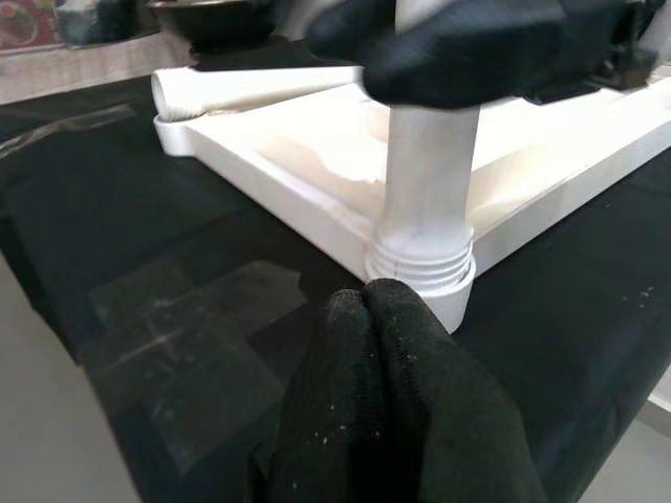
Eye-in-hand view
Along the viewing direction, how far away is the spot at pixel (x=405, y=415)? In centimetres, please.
6.0
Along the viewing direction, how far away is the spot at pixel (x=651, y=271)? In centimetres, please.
23.8
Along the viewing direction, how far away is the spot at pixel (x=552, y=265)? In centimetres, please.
24.2
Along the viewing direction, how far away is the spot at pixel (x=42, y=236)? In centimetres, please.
28.3
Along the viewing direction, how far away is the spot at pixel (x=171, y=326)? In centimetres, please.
21.0
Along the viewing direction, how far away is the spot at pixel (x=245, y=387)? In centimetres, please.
17.9
